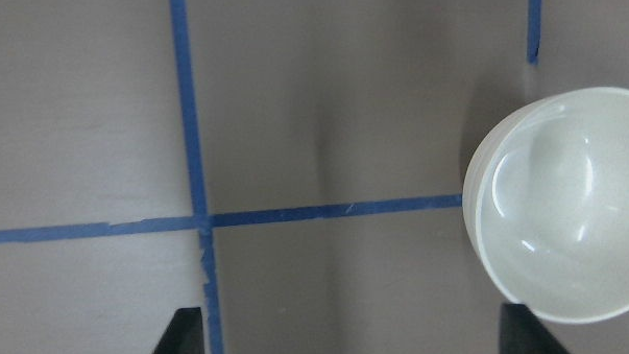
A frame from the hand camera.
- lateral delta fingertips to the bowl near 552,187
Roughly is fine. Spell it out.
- right seven inches
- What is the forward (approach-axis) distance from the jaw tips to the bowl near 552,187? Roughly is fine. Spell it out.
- eight inches
